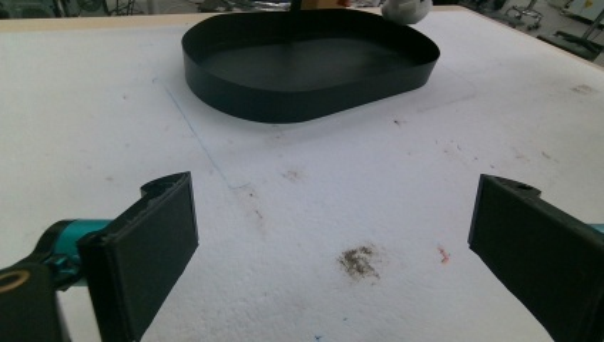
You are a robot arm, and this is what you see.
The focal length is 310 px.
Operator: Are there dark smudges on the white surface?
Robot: Yes, there are.
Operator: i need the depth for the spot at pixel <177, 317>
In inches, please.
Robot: ~5.5 in
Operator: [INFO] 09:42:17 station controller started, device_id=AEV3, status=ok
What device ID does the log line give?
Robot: The device ID is AEV3.
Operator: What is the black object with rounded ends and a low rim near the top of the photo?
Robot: It looks like an empty tray.
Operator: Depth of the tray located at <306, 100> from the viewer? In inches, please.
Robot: ~10.0 in
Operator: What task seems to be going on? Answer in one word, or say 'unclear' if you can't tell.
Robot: Unclear
